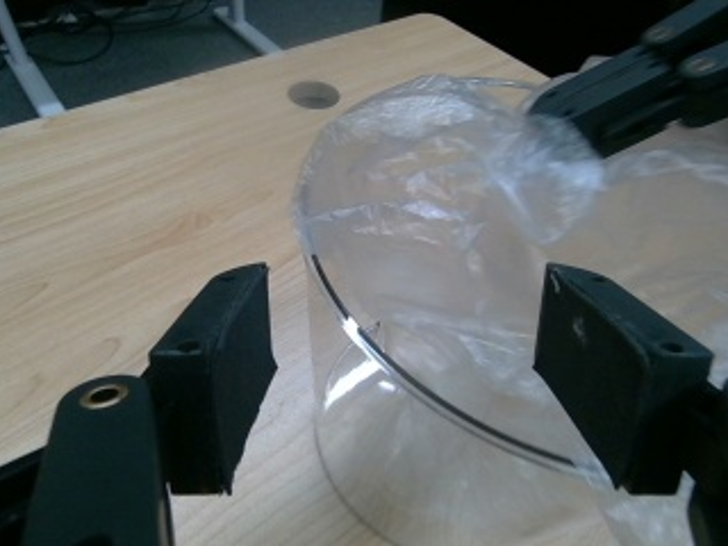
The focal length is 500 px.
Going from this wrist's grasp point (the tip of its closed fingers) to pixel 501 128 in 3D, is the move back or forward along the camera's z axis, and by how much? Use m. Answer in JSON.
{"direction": "forward", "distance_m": 0.045}

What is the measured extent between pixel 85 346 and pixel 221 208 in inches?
5.29

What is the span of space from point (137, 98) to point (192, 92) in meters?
0.048

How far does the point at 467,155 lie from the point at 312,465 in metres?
0.180

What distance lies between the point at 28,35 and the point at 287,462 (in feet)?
6.689

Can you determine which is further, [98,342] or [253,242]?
[253,242]

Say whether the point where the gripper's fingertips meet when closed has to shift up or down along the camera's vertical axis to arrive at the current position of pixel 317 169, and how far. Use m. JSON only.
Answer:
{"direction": "up", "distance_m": 0.037}

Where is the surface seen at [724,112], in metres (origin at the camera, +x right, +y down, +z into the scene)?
(0.105, -0.047, 0.144)

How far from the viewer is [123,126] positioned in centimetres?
41.1

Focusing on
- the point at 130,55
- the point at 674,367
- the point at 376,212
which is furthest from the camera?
the point at 130,55

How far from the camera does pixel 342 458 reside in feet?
0.830

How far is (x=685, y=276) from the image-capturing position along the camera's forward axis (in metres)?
0.166

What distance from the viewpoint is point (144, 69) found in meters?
1.632

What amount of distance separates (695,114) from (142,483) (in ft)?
0.531

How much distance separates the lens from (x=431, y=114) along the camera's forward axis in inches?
6.20

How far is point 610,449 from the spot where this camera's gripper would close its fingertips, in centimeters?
5.1

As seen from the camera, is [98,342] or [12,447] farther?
[98,342]

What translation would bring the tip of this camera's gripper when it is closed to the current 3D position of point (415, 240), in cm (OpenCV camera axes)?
(0.6, -1.7, 2.2)

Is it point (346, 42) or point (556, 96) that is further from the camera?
point (346, 42)

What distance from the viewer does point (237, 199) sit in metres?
0.372

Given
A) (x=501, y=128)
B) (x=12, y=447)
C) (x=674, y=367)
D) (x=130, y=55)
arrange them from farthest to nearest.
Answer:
(x=130, y=55)
(x=12, y=447)
(x=501, y=128)
(x=674, y=367)

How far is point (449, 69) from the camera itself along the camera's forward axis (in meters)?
0.540

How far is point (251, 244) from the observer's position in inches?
13.52

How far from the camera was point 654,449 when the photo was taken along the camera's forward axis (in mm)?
73

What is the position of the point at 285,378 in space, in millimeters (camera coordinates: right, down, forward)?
(-45, 61, 283)

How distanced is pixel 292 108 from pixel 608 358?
426 millimetres

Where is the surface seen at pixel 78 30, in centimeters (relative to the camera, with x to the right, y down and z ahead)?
(-102.3, -86.8, 174.2)
